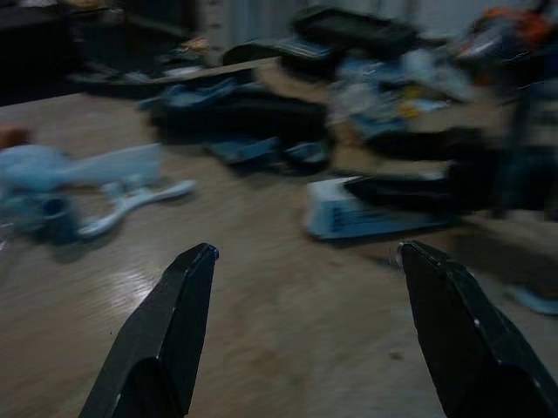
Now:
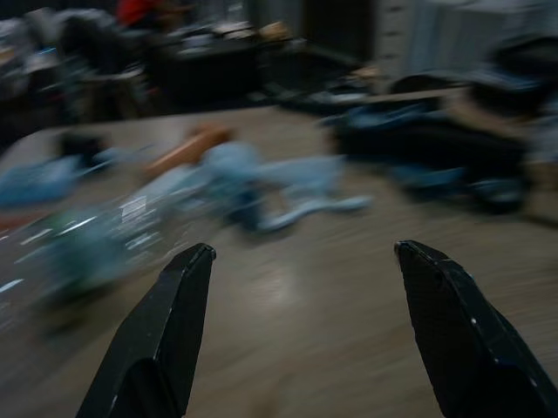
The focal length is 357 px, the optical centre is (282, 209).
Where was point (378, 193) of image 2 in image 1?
[206, 174]
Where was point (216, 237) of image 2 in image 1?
[29, 257]
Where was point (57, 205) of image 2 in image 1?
out of view
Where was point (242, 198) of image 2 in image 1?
[52, 207]
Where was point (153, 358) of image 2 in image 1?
on the gripper
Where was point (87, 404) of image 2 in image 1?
on the gripper
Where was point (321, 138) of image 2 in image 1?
[139, 123]
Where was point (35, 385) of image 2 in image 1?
out of view
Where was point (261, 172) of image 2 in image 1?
[72, 173]
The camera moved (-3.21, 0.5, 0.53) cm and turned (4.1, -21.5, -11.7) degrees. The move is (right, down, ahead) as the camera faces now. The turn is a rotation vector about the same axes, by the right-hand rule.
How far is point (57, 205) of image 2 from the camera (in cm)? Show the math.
Same point in image 1: out of view, so can't triangulate
Estimated depth: about 37.4 cm
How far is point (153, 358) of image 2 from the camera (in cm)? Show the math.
Same point in image 1: it moves with the camera, so can't triangulate
Estimated depth: about 6.4 cm
